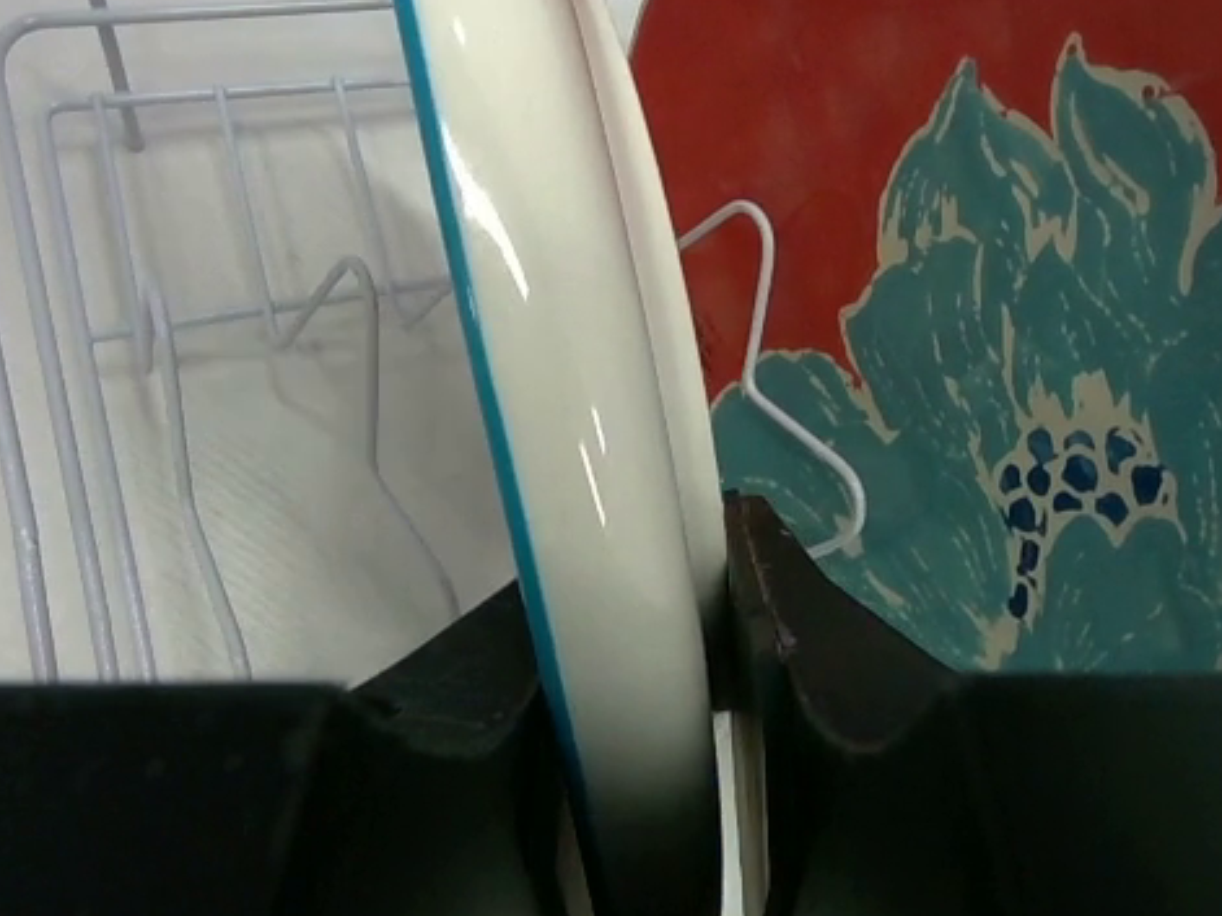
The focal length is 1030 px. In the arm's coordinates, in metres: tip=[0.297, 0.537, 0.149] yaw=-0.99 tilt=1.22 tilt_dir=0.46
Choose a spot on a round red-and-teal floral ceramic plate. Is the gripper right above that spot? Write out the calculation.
Round red-and-teal floral ceramic plate: at (1070, 68)
Going straight down, the gripper lands at: (512, 617)
Gap right in the picture ~ 0.065 m
Gap up in the picture ~ 0.077 m
Picture right, in the arm's axes = (cos(yaw), sin(yaw)) = (cos(-0.99), sin(-0.99)) = (0.549, -0.836)
Picture up, in the arm's axes = (-sin(yaw), cos(yaw)) = (0.836, 0.549)
Move = gap right * picture right + gap up * picture up = 0.065 * (0.549, -0.836) + 0.077 * (0.836, 0.549) = (0.100, -0.012) m
New position = tip + move = (0.297, 0.537) + (0.100, -0.012) = (0.397, 0.525) m
Length of the move = sqrt(0.100**2 + (-0.012)**2) = 0.101 m
Lined up (within 0.02 m)? 0.101 >= 0.02, so no
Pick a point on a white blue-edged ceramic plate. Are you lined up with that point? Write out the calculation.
White blue-edged ceramic plate: at (579, 408)
Going straight down, the gripper lands at: (512, 617)
Gap right in the picture ~ -0.028 m (measured parallel to the ground, though from here the point appears right of the landing spot)
Gap up in the picture ~ -0.007 m (measured parallel to the ground, though from here the point appears above the landing spot)
Picture right, in the arm's axes = (cos(yaw), sin(yaw)) = (cos(-0.99), sin(-0.99)) = (0.549, -0.836)
Picture up, in the arm's axes = (-sin(yaw), cos(yaw)) = (0.836, 0.549)
Move = gap right * picture right + gap up * picture up = -0.028 * (0.549, -0.836) + (-0.007) * (0.836, 0.549) = (-0.021, 0.020) m
New position = tip + move = (0.297, 0.537) + (-0.021, 0.020) = (0.276, 0.557) m
Length of the move = sqrt((-0.021)**2 + 0.020**2) = 0.029 m
Lined up (within 0.02 m)? 0.029 >= 0.02, so no
